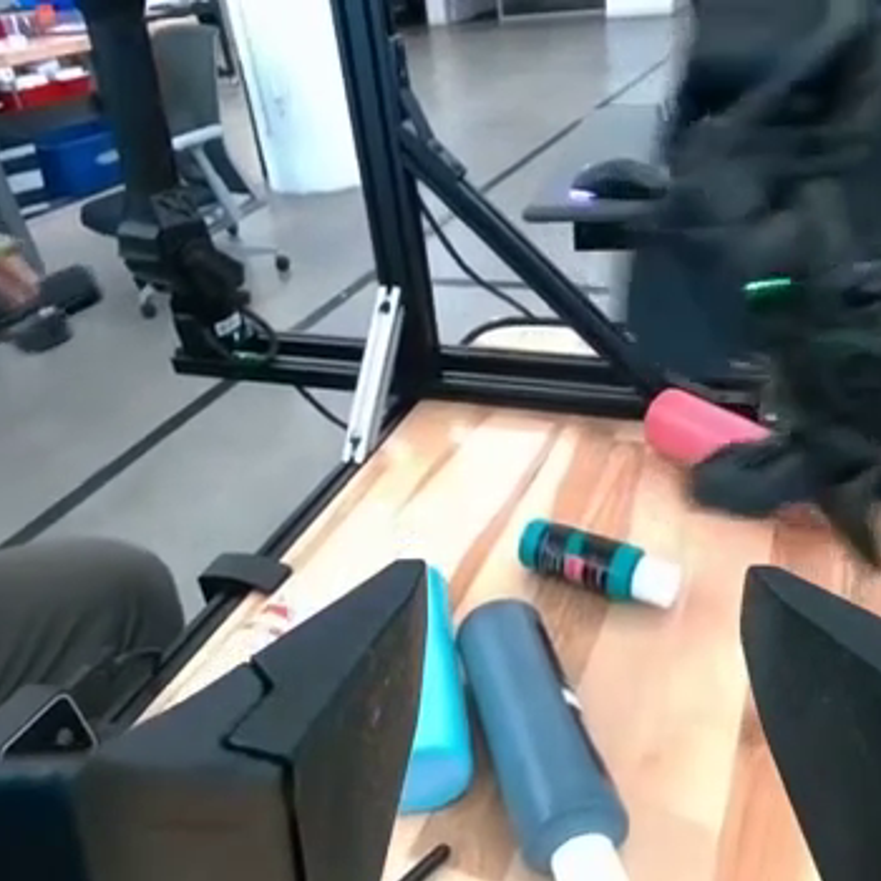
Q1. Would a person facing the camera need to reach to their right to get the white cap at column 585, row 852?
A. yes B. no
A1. B.

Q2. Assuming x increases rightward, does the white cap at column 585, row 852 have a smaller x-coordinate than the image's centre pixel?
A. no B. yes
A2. A.

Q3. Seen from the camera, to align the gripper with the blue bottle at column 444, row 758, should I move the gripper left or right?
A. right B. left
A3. B.

